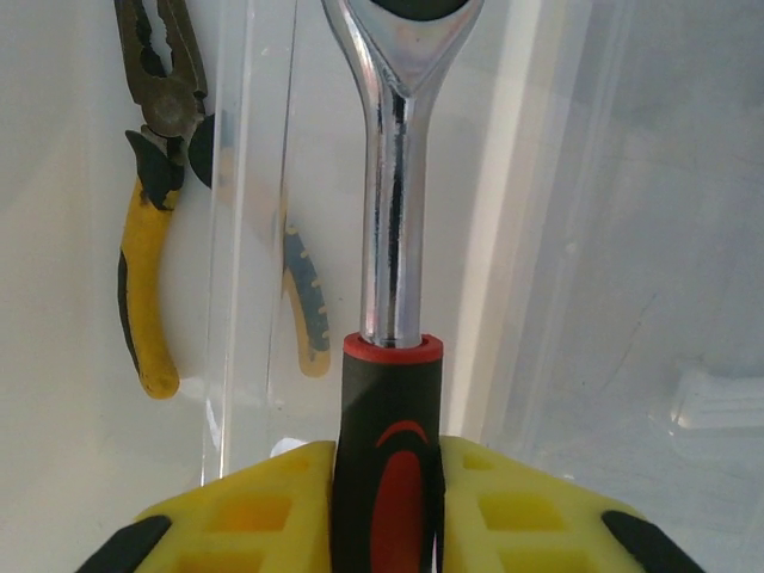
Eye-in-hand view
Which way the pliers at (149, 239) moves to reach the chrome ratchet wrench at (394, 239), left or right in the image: right.
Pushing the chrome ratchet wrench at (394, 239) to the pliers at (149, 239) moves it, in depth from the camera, farther
